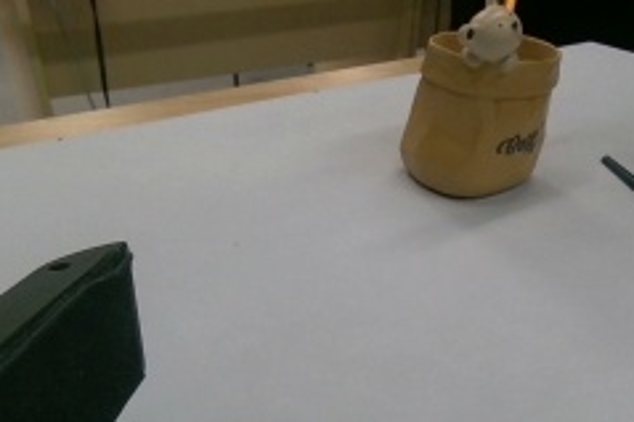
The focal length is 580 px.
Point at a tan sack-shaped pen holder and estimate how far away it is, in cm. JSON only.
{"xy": [473, 131], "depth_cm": 30.7}
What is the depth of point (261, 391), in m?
0.20
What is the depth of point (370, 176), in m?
0.35
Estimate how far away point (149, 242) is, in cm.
27.7
